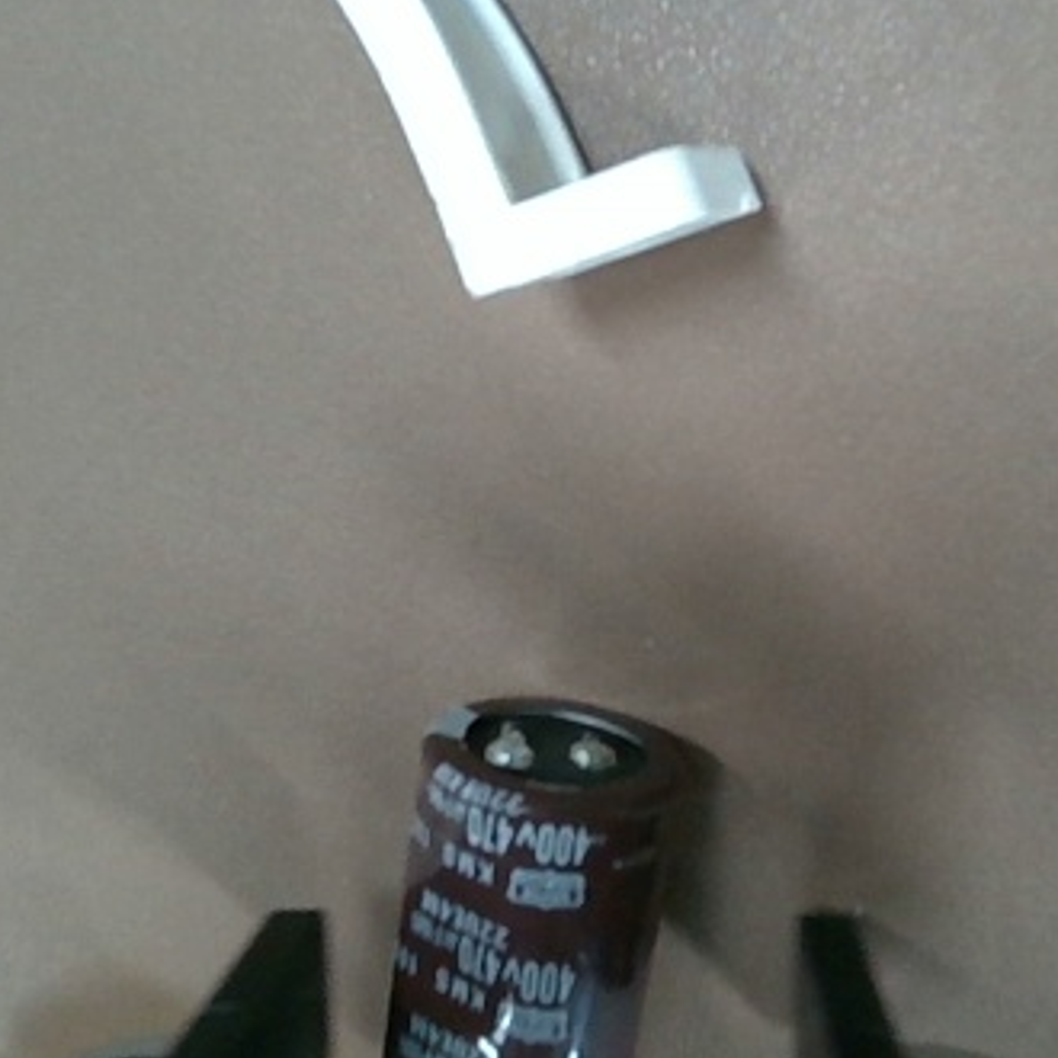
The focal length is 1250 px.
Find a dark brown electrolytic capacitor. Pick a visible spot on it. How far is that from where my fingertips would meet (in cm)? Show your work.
Where the fingertips would meet: pixel (557, 1015), depth ~ 16.4 cm
Dark brown electrolytic capacitor: pixel (537, 838), depth ~ 13.0 cm
Ahead = object depth - fingertip depth = 13.0 - 16.4 = -3.4 cm
Right of the fingertips ~ 0.0 cm
Down from the fingertips ~ -3.2 cm
Distance = sqrt(ahead**2 + right**2 + down**2) = sqrt((-3.4)**2 + 0.0**2 + (-3.2)**2) = 4.7 cm
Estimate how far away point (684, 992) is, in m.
0.161
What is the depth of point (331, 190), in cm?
14.8
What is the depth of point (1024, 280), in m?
0.133
